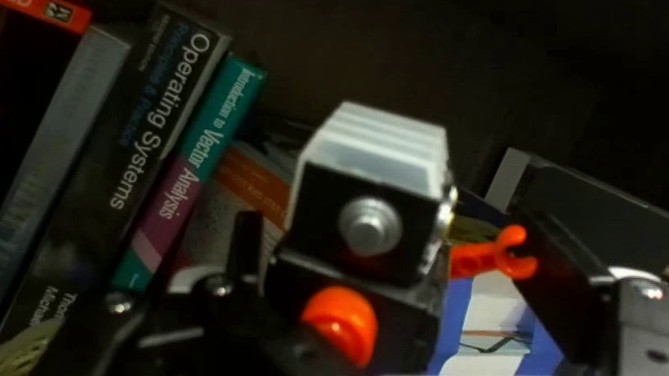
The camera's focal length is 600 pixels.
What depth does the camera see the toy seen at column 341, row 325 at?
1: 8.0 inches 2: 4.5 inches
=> 2: 4.5 inches
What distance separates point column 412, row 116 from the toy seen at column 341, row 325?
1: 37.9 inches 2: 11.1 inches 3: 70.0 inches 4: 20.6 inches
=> 4: 20.6 inches
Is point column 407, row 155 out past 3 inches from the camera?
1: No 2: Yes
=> 2: Yes
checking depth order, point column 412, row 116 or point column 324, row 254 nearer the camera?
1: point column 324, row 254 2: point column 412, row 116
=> 1: point column 324, row 254
